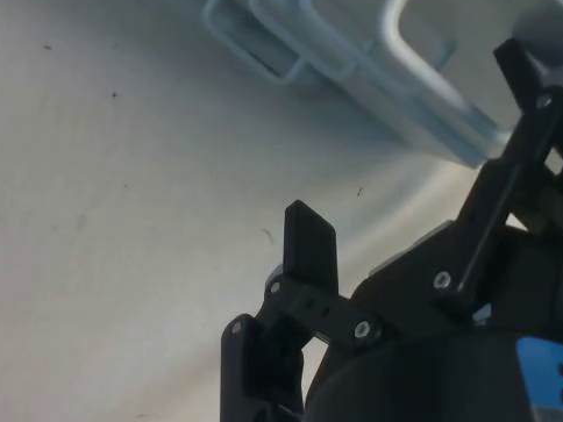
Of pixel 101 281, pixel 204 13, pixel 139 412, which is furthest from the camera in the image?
pixel 139 412

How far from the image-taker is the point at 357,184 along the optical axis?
53.4 cm

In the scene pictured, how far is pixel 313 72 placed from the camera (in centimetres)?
50.0

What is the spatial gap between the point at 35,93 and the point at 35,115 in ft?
0.04

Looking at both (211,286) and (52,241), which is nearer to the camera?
(52,241)

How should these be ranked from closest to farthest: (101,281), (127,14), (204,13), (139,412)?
(204,13)
(127,14)
(101,281)
(139,412)

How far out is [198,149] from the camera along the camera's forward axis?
1.614 ft

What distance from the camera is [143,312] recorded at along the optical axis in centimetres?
50.9

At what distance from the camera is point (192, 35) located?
0.47m

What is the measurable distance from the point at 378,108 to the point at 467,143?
74 mm

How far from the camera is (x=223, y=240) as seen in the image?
51.4 cm

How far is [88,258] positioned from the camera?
0.49 m

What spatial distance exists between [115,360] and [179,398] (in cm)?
5.8

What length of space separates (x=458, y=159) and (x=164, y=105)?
0.20 m

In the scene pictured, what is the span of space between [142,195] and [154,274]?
0.06 m

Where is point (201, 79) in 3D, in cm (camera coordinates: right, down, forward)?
(-5.3, -8.8, 48.1)

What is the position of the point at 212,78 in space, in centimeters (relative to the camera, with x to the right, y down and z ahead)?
(-4.6, -8.9, 48.3)

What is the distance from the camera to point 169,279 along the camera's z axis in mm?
509

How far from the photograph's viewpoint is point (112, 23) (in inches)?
18.00

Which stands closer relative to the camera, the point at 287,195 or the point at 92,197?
the point at 92,197

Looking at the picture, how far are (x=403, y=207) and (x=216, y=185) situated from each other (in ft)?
0.49

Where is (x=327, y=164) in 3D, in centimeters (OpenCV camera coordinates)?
(3.4, -3.4, 52.3)
